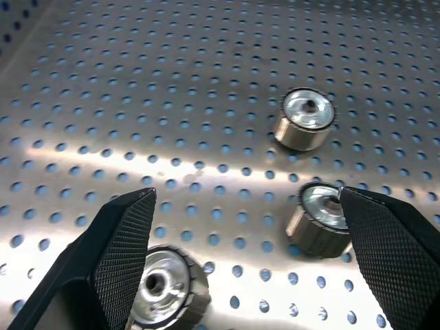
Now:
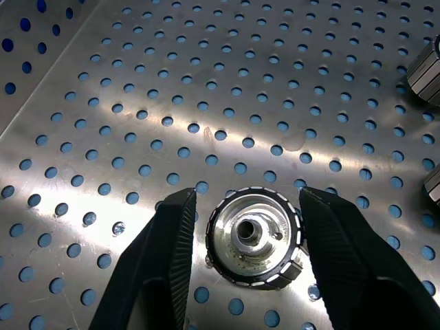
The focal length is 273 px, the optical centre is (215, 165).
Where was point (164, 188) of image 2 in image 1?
hidden
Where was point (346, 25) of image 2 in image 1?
[226, 83]
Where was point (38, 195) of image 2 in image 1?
out of view
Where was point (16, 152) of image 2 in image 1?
out of view
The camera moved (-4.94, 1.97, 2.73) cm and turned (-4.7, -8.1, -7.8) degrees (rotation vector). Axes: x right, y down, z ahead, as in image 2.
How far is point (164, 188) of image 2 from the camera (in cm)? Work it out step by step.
Match in image 1: hidden, so can't triangulate
Depth ≈ 16.3 cm
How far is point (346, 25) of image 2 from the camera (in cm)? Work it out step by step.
Match in image 1: (226, 83)
Lens distortion: small
Corrected for the turn = (226, 83) rotated by (4.7, 8.1, 7.8) degrees = (279, 61)
Disparity in x = 279 - 346 = -67 px
Pixels from centre = 279 - 215 = 64 px
Depth = (focal length × move right - pixels from centre × move ahead) / disparity = (273 × (-4.94) - 64 × 2.73) / (-67) = (-1348.62 - 174.72) / (-67) = -1523.34 / (-67) = 22.7 cm
